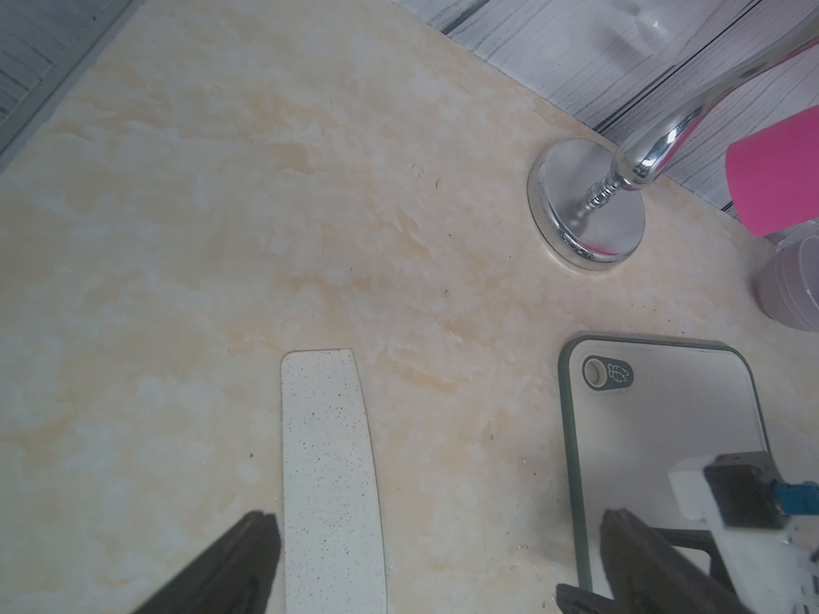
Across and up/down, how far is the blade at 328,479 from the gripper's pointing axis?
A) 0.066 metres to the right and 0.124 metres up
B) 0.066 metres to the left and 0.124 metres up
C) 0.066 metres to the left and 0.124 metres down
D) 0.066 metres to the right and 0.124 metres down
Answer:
C) 0.066 metres to the left and 0.124 metres down
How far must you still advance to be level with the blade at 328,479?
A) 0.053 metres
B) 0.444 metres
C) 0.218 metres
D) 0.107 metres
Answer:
D) 0.107 metres
